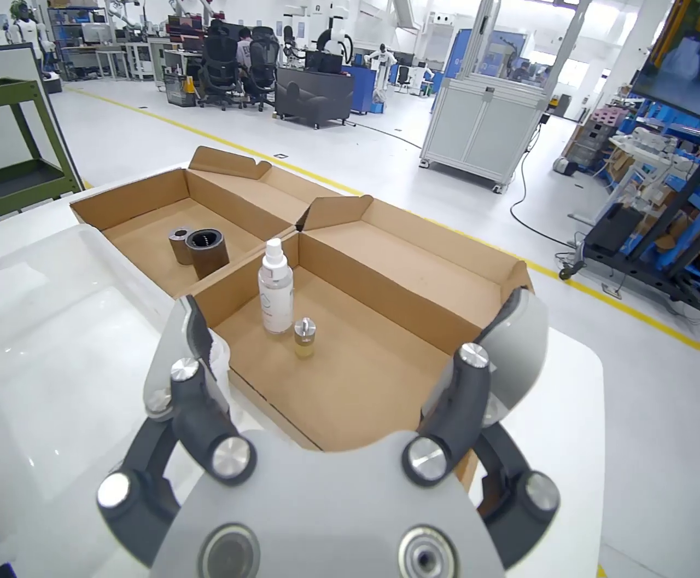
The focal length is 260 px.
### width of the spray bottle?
3.8 centimeters

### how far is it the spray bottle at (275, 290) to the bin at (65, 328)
29.0 centimeters

